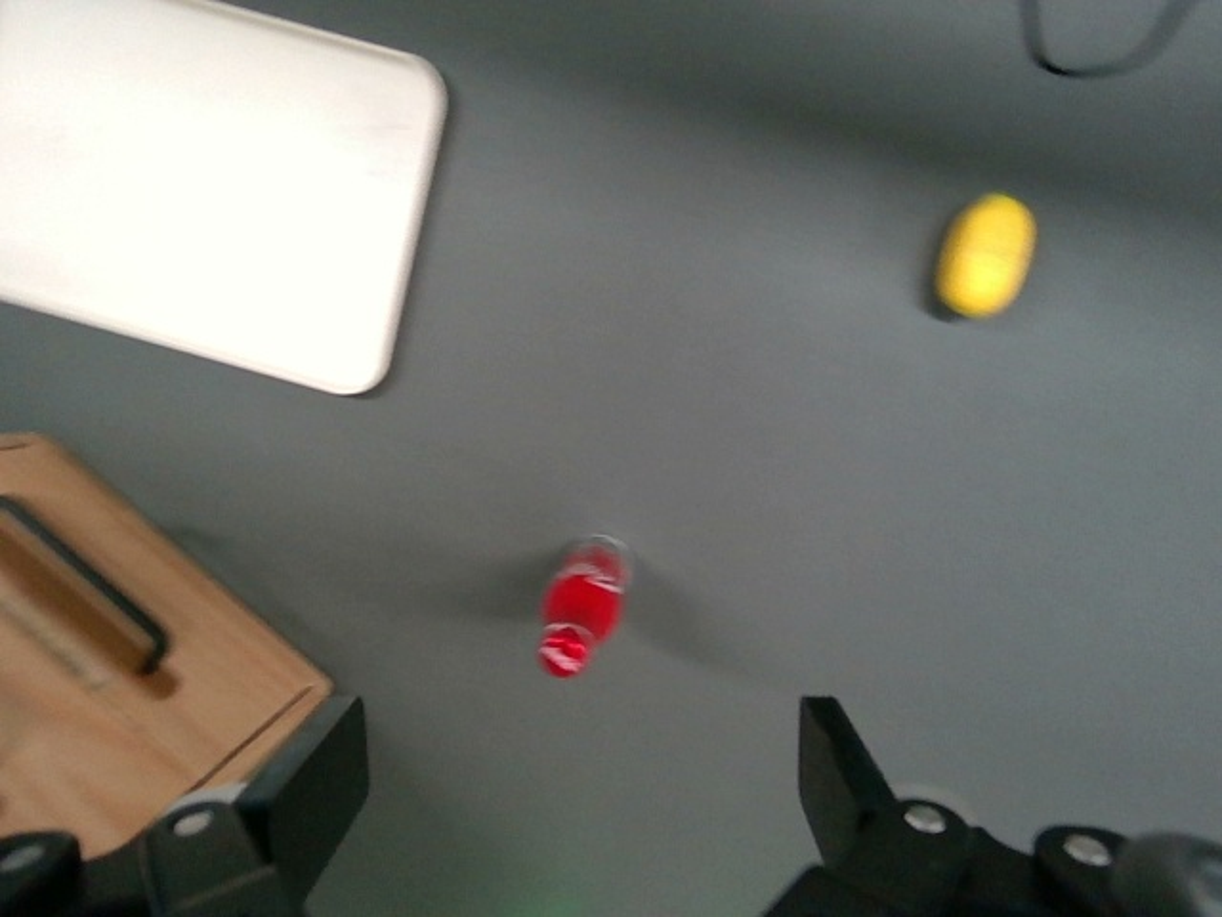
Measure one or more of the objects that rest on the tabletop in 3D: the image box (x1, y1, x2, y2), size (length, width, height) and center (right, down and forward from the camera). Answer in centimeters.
red soda bottle: [538, 535, 630, 678], [5.0, 4.1, 19.3], [-1.6, 9.3, 53.1] cm
yellow oval object: [936, 193, 1037, 319], [8.8, 5.7, 4.8], [27.5, -14.9, 54.4] cm

